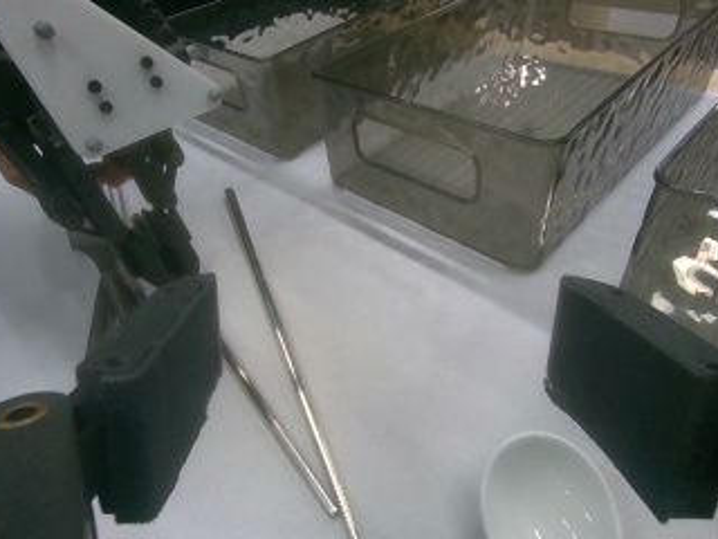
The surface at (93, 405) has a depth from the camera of 61 mm.
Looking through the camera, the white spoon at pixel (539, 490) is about 165 mm away.
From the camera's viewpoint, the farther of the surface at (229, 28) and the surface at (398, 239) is the surface at (229, 28).
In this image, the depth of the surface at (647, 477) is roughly 75 mm.
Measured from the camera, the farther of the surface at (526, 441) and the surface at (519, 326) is the surface at (519, 326).
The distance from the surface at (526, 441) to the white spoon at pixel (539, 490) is 17 mm.
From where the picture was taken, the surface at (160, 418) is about 67 mm away.
